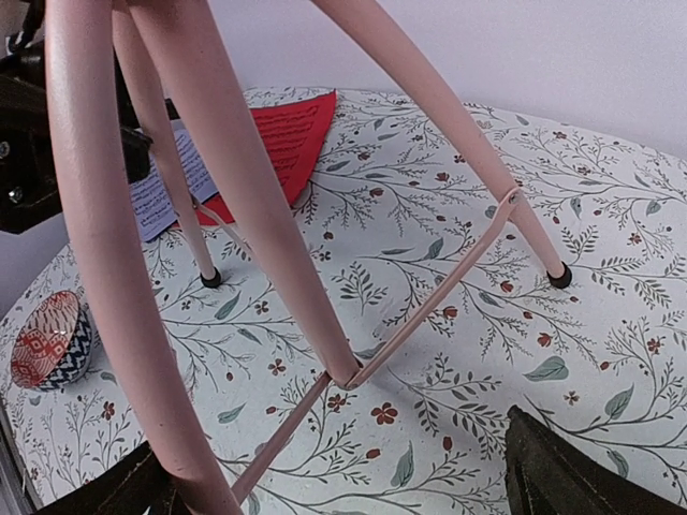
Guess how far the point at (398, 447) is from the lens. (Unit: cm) About 21.6 cm from the camera.
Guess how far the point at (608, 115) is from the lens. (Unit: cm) About 37.0 cm from the camera.
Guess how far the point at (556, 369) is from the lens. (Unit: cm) About 22.3 cm from the camera.
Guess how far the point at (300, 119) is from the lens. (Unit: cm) About 53.9 cm from the camera.
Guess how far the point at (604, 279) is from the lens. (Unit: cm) About 25.6 cm from the camera.
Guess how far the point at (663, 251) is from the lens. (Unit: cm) About 25.4 cm from the camera.
